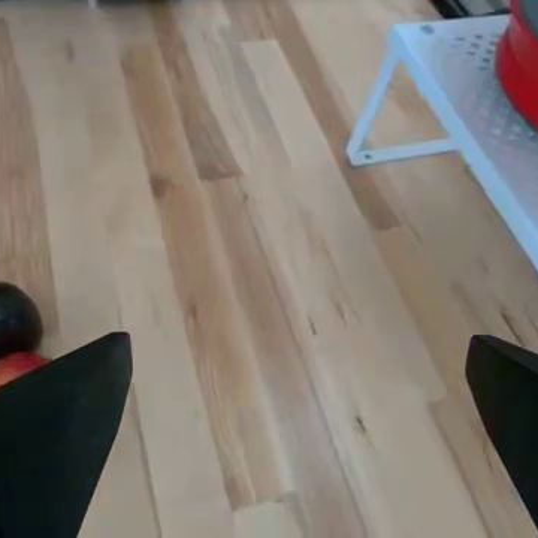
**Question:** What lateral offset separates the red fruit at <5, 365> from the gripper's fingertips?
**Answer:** 6.4 in left

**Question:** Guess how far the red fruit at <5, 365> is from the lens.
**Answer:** 11.3 in

